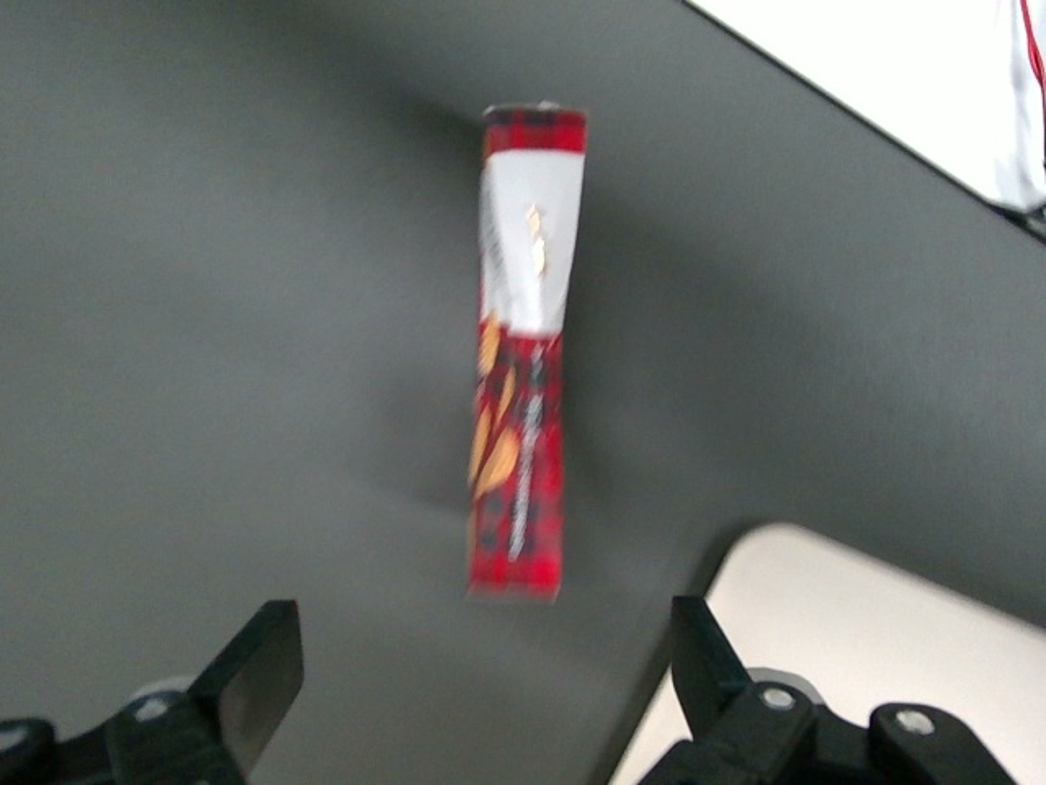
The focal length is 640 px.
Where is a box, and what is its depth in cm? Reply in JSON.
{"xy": [523, 352], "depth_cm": 28.1}
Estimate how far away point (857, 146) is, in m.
0.37
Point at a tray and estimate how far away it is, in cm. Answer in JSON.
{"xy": [865, 653], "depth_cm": 43.1}
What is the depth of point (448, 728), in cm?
42.7
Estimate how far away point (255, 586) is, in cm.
40.5
